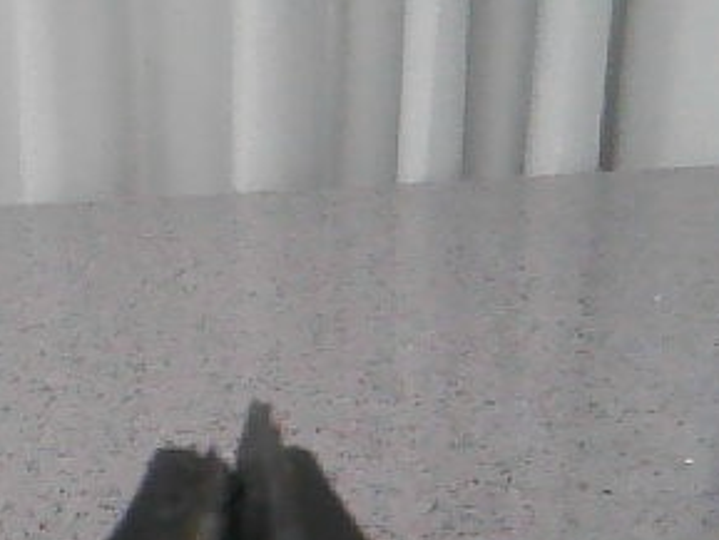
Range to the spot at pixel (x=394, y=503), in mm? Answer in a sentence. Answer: The spot at pixel (x=394, y=503) sits 442 mm from the camera.
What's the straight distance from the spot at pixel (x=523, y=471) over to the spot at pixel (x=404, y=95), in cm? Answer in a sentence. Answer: The direct distance between the spot at pixel (x=523, y=471) and the spot at pixel (x=404, y=95) works out to 36.5 cm.
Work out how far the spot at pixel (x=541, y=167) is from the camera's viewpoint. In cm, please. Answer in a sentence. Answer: The spot at pixel (x=541, y=167) lies at roughly 81.6 cm from the camera.
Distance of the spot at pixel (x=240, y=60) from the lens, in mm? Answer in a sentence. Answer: The spot at pixel (x=240, y=60) has a depth from the camera of 743 mm.
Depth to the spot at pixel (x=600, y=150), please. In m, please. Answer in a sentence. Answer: The distance between the lens and the spot at pixel (x=600, y=150) is 0.834 m.
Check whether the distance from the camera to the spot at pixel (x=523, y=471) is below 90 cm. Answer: Yes.
